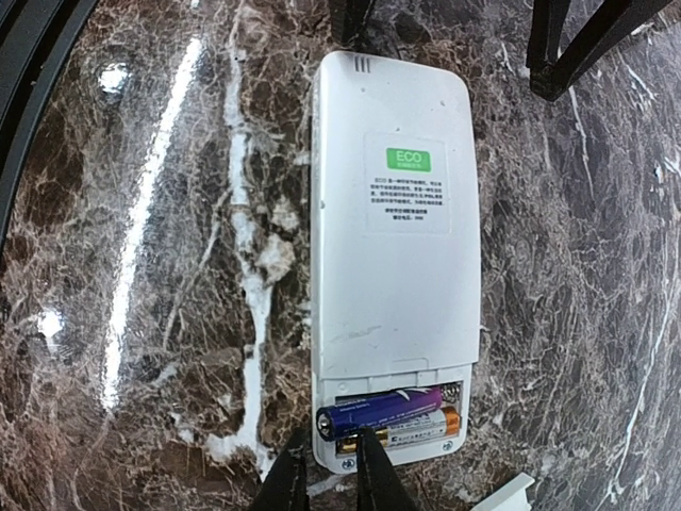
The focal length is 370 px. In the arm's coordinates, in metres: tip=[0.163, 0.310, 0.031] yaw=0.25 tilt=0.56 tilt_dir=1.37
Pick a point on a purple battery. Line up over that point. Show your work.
Purple battery: at (338, 421)
Where the gripper would land: (320, 423)
Error right in the picture ≈ 0.001 m
Error up in the picture ≈ 0.006 m
Picture right, in the arm's axes = (cos(yaw), sin(yaw)) = (cos(0.25), sin(0.25)) = (0.969, 0.247)
Picture up, in the arm's axes = (-sin(yaw), cos(yaw)) = (-0.247, 0.969)
Move = error right × picture right + error up × picture up = 0.001 × (0.969, 0.247) + 0.006 × (-0.247, 0.969) = (-0.001, 0.006) m
New position = tip + move = (0.163, 0.310) + (-0.001, 0.006) = (0.162, 0.316) m
Length of the move = √((-0.001)² + 0.006²) = 0.006 m
Lined up before moving (within 0.02 m)? 0.006 < 0.02, so yes
